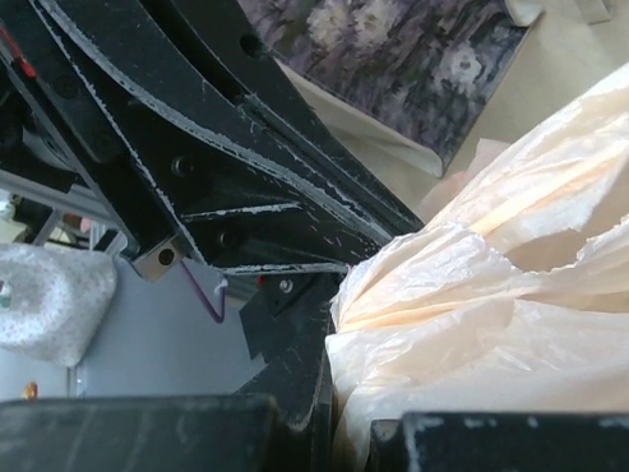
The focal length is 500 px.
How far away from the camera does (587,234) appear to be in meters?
0.084

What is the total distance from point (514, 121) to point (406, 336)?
347 mm

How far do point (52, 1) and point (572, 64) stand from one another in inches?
13.77

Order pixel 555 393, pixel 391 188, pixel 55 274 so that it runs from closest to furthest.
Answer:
pixel 555 393 → pixel 391 188 → pixel 55 274

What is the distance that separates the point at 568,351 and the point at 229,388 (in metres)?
0.499

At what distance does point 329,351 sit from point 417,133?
33.8cm

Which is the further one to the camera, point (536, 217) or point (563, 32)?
point (563, 32)

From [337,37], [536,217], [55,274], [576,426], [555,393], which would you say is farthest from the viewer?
[55,274]

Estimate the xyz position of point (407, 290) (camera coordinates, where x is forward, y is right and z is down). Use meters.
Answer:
(0.094, 0.018, 0.010)

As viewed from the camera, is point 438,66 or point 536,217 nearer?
point 536,217

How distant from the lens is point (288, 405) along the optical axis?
71mm

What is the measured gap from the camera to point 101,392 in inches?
30.02

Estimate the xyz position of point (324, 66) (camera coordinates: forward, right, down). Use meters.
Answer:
(0.367, 0.008, -0.122)

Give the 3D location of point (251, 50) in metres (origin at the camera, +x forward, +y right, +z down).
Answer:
(0.154, -0.019, -0.056)

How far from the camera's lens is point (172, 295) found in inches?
27.34

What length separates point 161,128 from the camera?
0.157m

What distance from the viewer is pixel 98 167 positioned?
16.5cm

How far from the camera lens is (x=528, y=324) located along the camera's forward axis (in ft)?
0.245

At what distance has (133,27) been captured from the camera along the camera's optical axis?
0.138 metres

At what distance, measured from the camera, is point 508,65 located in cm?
40.3

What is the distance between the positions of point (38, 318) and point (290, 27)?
665 mm

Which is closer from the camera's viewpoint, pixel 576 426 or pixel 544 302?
pixel 576 426

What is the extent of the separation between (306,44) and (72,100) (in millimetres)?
237
